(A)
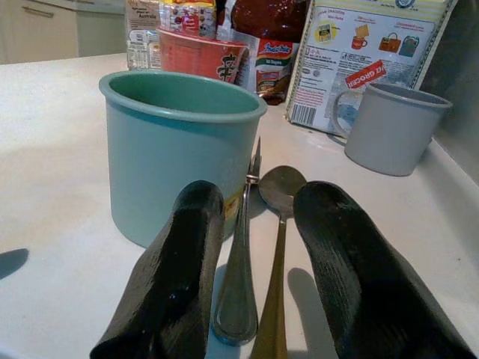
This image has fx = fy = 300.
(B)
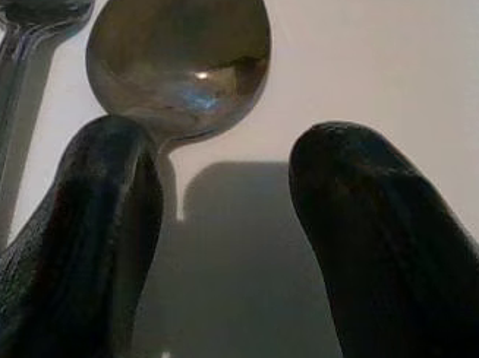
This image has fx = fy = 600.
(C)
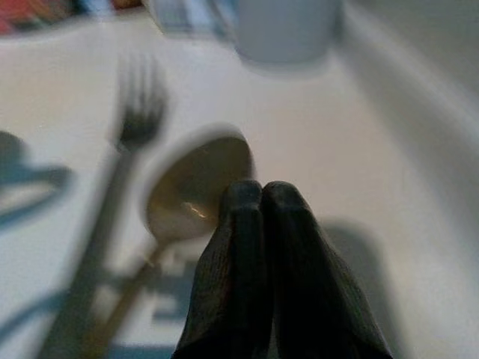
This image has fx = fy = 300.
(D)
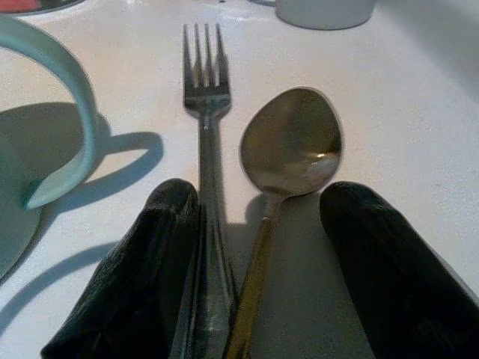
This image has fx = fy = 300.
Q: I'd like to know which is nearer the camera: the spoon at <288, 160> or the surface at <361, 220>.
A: the surface at <361, 220>
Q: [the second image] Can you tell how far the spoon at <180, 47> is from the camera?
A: 134 mm
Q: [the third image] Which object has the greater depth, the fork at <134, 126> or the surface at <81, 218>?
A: the fork at <134, 126>
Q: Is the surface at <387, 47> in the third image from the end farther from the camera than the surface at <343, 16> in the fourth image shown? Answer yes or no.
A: no
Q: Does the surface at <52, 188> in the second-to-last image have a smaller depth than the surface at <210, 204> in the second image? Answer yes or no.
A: no
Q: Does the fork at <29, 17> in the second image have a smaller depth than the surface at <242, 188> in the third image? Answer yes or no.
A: no
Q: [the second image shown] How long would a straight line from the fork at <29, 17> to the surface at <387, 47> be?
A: 89 mm
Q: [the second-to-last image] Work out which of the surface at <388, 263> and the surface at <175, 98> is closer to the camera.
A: the surface at <388, 263>
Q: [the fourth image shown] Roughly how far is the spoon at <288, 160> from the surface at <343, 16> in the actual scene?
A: 152 mm
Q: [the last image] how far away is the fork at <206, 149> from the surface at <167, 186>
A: 40 mm
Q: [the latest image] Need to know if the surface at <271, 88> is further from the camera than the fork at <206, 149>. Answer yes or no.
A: yes
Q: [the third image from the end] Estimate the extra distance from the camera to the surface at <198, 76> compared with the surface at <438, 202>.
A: 53 mm
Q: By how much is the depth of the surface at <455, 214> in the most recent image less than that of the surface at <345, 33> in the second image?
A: 39 mm
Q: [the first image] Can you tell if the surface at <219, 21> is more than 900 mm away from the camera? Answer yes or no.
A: no
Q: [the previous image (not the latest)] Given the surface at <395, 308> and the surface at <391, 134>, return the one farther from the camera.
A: the surface at <391, 134>
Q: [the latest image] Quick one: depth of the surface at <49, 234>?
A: 111 mm
